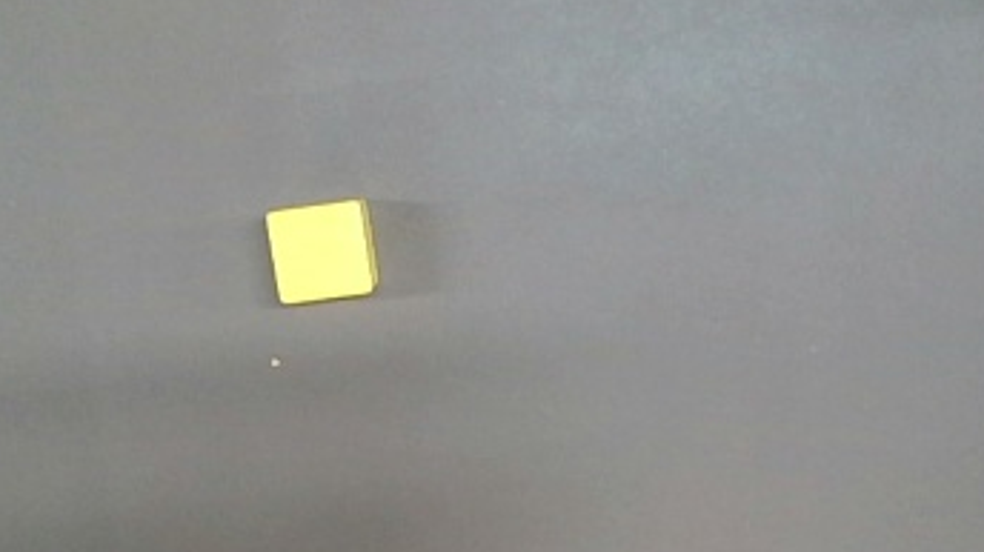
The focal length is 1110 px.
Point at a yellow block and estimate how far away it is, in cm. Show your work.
Position in the image: (321, 247)
Edge pixels: (273, 258), (373, 245)
Size in pixels = √((373 - 273)² + (258 - 245)²) = 101 px
True size ≈ 5.3 cm
Distance from the camera = focal length × true size / size in pixels = 1110 × 5.3 / 101 = 58.2 cm
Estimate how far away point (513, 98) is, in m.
0.62
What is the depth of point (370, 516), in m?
0.66
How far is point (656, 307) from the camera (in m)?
0.64
